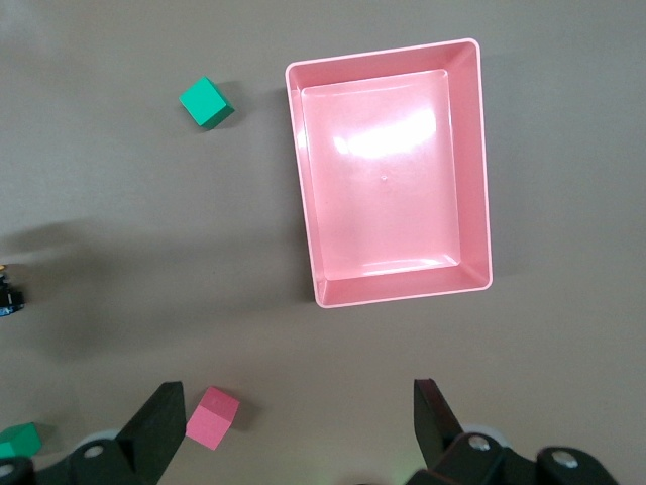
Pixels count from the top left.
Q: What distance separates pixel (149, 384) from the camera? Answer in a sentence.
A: That's 67.2 centimeters.
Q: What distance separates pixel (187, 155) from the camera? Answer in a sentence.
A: That's 59.8 centimeters.
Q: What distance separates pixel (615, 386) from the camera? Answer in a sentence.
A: That's 65.1 centimeters.
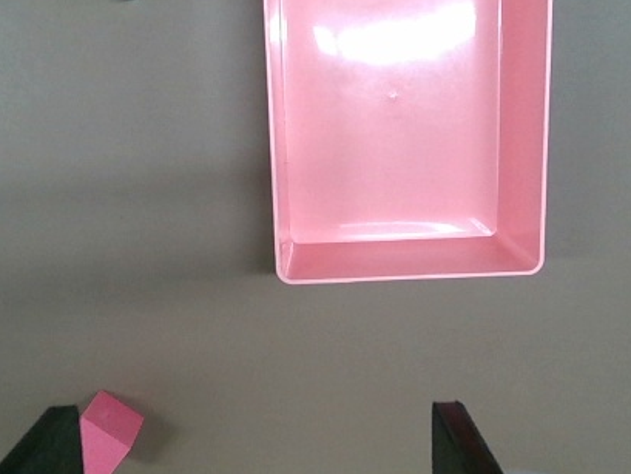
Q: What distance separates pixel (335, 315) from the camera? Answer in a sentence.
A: That's 65.6 centimeters.
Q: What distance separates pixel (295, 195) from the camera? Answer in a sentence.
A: That's 62.1 centimeters.
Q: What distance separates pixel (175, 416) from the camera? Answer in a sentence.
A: That's 68.4 centimeters.
